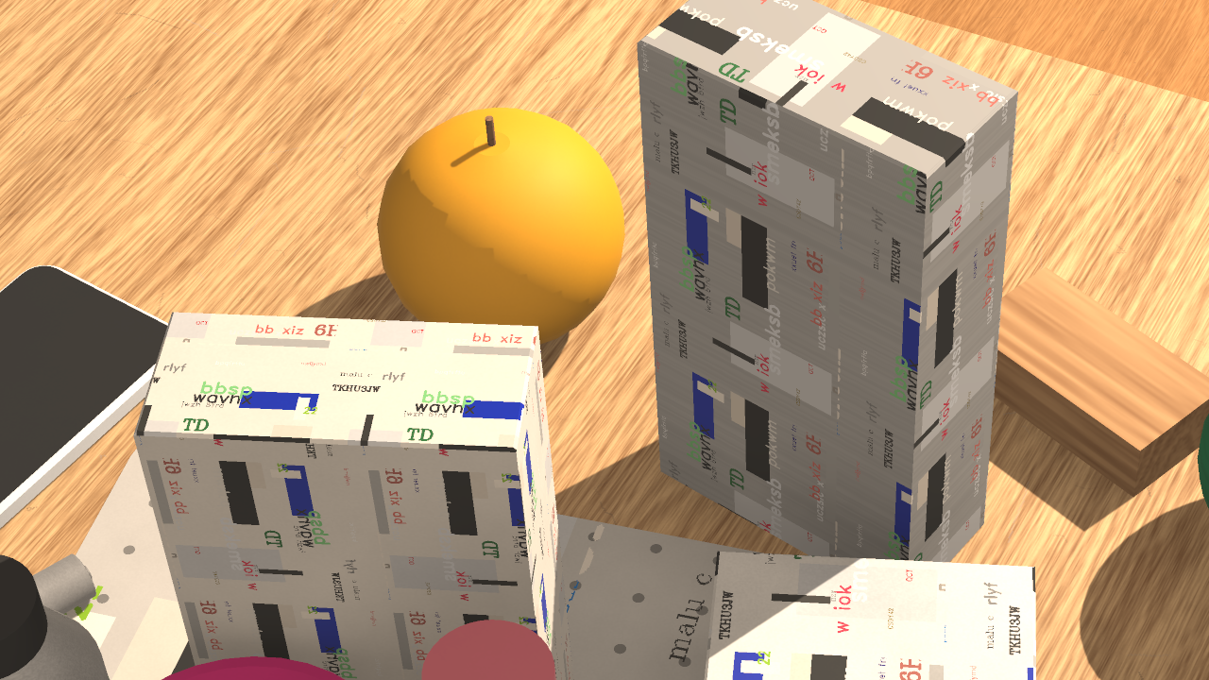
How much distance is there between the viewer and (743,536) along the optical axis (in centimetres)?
77.2

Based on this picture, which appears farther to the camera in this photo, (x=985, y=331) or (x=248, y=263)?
(x=248, y=263)

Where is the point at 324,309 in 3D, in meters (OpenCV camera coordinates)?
(-0.091, -0.010, 0.849)

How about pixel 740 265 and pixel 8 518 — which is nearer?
pixel 740 265

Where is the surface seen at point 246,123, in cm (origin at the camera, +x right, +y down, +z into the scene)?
(-12.6, -7.6, 91.7)

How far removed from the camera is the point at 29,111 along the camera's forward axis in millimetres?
928

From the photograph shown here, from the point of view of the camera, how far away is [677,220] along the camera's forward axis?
707 millimetres

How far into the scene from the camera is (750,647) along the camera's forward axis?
69.5 centimetres

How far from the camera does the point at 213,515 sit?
0.611 m

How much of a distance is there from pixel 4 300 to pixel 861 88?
0.329 m

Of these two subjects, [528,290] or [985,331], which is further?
[528,290]

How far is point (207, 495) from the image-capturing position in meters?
0.606

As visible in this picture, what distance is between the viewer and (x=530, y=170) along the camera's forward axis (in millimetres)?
787

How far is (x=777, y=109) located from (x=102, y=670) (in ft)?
0.723

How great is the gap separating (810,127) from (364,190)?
0.277 m

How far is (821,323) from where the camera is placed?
2.272 ft

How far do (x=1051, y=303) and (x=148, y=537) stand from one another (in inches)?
11.24

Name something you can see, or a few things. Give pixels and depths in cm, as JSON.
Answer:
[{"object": "box", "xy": [825, 274], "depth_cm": 67.9}]
